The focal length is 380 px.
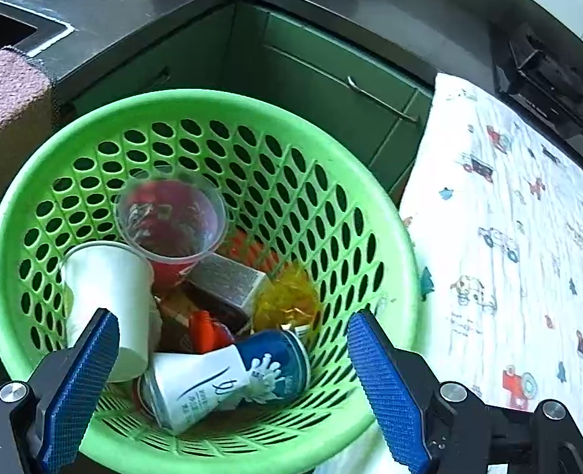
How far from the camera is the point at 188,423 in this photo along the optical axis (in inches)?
8.76

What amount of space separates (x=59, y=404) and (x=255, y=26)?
2.015ft

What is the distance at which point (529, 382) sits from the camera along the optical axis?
9.72 inches

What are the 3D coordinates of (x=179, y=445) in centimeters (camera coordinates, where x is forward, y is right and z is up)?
(19.2, -6.0, -12.2)

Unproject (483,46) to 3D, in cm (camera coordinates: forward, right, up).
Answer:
(62.8, 39.9, 36.5)

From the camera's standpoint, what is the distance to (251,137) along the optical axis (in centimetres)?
30.3

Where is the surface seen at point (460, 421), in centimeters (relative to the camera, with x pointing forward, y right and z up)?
(7.0, 3.7, -3.9)

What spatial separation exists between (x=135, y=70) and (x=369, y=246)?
1.084ft

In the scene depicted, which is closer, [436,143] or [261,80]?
[436,143]

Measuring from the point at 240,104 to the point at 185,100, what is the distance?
4.3cm

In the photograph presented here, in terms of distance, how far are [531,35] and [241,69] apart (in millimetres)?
654

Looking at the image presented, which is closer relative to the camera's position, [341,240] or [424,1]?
[341,240]

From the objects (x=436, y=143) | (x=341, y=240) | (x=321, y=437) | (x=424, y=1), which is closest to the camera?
(x=321, y=437)

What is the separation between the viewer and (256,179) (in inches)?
13.13

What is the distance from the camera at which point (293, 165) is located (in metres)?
0.31

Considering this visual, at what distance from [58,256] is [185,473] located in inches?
7.33

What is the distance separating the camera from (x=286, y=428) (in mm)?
212

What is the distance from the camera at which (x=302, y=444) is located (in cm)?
17.6

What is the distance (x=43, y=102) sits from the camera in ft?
0.88

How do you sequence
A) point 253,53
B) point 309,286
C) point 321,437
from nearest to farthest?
1. point 321,437
2. point 309,286
3. point 253,53

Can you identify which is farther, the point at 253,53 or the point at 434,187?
the point at 253,53

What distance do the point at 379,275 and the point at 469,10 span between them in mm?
843

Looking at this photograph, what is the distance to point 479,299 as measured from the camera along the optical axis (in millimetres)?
271
